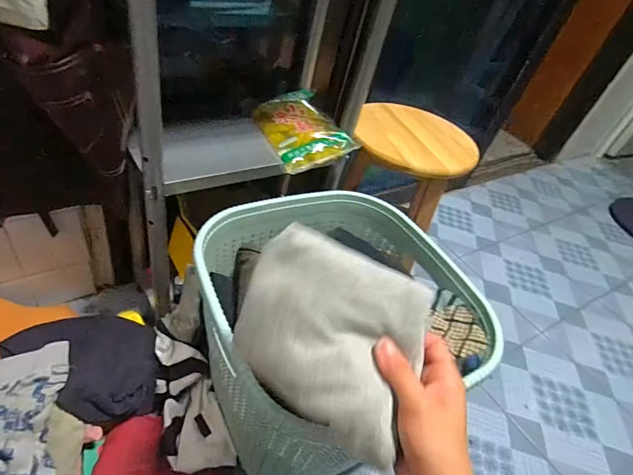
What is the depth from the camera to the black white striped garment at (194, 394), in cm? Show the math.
Edge pixels: (166, 332), (188, 474)
Real size across the view ≈ 24.9 cm
Size in pixels = sqrt((188 - 166)^2 + (474 - 332)^2) = 144 px
Focal length ≈ 400 px
Depth = focal length * real size / size in pixels = 400 * 24.9 / 144 = 69.2 cm
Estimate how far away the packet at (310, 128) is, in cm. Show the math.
Edge pixels: (280, 94), (324, 164)
Real size across the view ≈ 15.5 cm
Size in pixels = sqrt((324 - 280)^2 + (164 - 94)^2) = 83 px
Depth = focal length * real size / size in pixels = 400 * 15.5 / 83 = 74.7 cm
